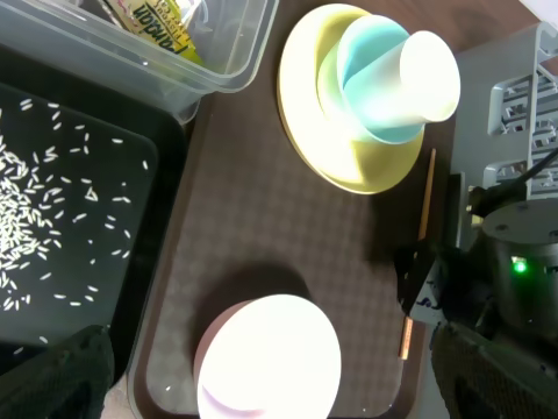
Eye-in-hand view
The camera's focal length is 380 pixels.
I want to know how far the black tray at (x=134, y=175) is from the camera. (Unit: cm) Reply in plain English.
The black tray at (x=134, y=175) sits about 28 centimetres away.
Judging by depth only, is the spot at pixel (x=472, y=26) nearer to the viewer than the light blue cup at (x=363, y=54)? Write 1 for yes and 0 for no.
0
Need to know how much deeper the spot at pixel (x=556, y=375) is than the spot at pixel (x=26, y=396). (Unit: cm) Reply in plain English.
14 centimetres behind.
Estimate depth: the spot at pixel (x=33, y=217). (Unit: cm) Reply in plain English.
24 centimetres, roughly.
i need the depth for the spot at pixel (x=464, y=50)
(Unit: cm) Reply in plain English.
The camera is 50 centimetres from the spot at pixel (x=464, y=50).
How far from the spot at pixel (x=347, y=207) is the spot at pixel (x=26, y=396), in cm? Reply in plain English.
Estimated: 33 centimetres.
